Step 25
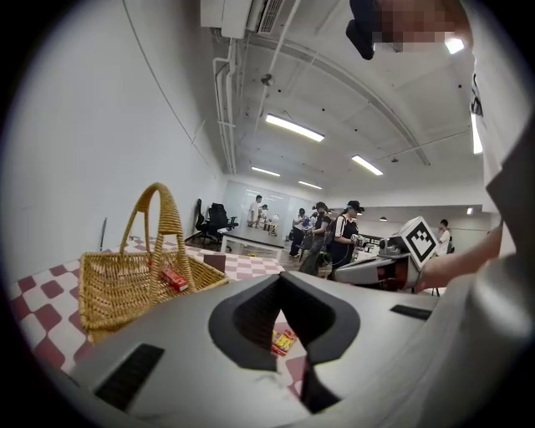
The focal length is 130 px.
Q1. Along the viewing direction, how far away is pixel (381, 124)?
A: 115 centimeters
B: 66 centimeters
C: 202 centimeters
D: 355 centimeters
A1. C: 202 centimeters

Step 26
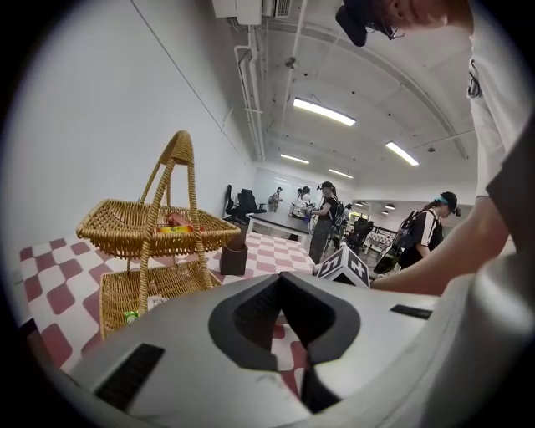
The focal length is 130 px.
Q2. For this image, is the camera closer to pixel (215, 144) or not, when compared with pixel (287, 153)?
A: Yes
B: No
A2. A: Yes

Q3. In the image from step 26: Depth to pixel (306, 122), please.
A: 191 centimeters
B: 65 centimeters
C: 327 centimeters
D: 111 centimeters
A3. C: 327 centimeters

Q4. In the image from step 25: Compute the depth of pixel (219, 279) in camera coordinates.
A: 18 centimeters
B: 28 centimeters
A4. A: 18 centimeters

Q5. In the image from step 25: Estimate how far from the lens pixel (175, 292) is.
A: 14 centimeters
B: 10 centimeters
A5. A: 14 centimeters

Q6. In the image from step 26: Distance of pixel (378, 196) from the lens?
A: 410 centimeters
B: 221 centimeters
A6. A: 410 centimeters

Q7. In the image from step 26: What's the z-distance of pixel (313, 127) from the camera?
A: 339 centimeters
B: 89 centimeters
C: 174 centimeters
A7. A: 339 centimeters

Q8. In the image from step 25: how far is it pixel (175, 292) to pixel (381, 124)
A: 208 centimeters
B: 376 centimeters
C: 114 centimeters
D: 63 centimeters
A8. B: 376 centimeters

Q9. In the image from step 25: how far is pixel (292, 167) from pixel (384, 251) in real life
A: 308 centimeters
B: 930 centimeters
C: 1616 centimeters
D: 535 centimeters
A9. D: 535 centimeters

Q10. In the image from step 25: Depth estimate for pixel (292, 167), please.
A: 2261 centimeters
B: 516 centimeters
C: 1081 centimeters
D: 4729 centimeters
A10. B: 516 centimeters

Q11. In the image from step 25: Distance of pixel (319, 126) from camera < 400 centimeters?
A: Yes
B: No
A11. A: Yes

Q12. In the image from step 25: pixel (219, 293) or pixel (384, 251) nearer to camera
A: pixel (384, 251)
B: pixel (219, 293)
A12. B: pixel (219, 293)

